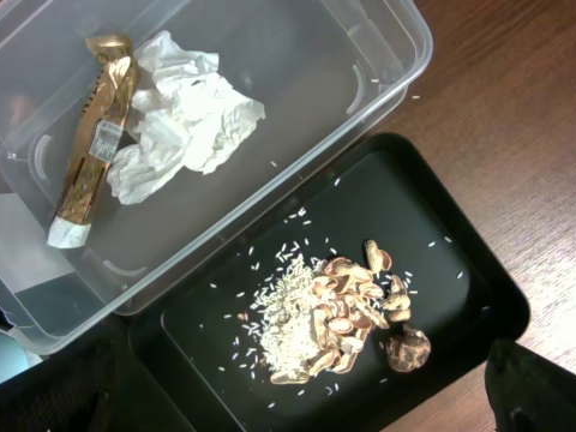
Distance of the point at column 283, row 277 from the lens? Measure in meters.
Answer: 0.332 meters.
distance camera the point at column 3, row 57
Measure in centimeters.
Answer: 26.3 centimeters.
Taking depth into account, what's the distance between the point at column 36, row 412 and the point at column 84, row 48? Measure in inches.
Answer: 12.2 inches.
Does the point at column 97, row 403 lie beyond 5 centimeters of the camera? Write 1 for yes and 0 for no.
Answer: 1
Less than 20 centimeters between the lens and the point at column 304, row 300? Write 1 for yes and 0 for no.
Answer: 0
